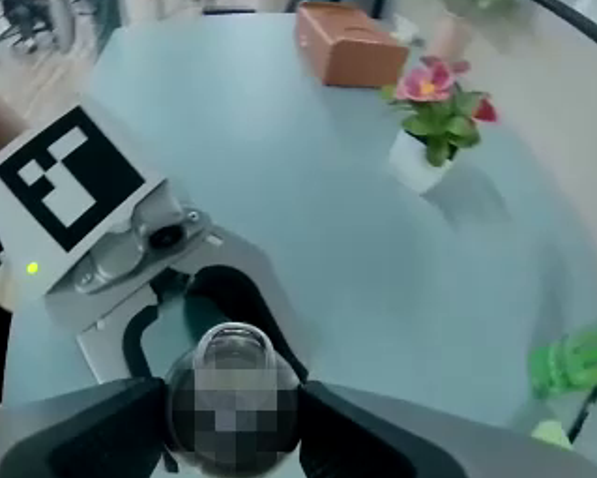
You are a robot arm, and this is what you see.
Q: How much distance separates the camera from the steel lid located at 232,403?
A: ~87 millimeters
Q: Find the real distance, not the image one, between the steel lid located at 232,403 and the spot at 322,210.
A: ~265 millimeters
Q: Who's farther from the camera here, the spot at 349,308 or the spot at 191,169?
A: the spot at 191,169
